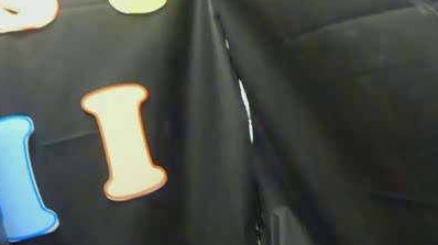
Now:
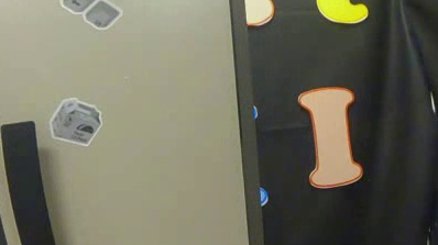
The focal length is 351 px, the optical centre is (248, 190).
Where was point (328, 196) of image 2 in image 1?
[130, 208]
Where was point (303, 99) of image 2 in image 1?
[86, 103]
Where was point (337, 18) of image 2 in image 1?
[131, 9]
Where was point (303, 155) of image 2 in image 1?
[93, 166]
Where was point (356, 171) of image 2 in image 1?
[158, 176]
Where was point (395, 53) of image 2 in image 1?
[200, 39]
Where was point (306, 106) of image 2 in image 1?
[90, 109]
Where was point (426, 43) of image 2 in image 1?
[231, 23]
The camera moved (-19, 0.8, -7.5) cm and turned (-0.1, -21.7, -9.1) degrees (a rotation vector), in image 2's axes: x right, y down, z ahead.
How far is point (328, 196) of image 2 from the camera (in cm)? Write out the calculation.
Match in image 1: (130, 208)
Lens distortion: too large to triangulate
Depth by eye: about 94.3 cm
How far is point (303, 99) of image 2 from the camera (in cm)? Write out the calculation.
Match in image 1: (86, 103)
Lens distortion: too large to triangulate
Depth by eye: about 88.1 cm
